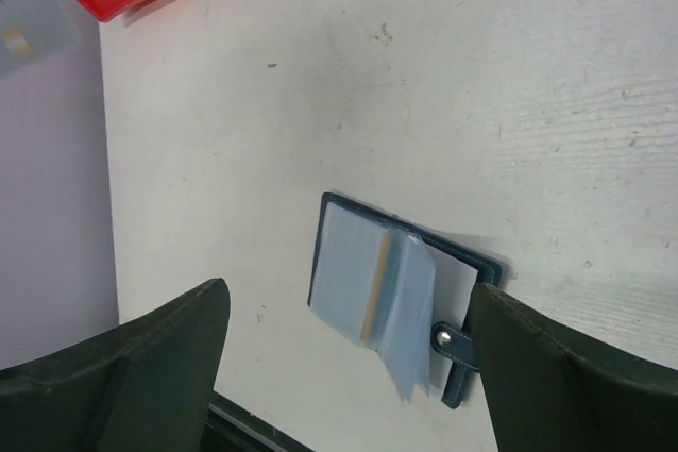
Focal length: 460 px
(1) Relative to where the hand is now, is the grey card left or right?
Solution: Hmm, left.
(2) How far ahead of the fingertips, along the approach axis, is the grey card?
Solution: About 0.127 metres, forward only.
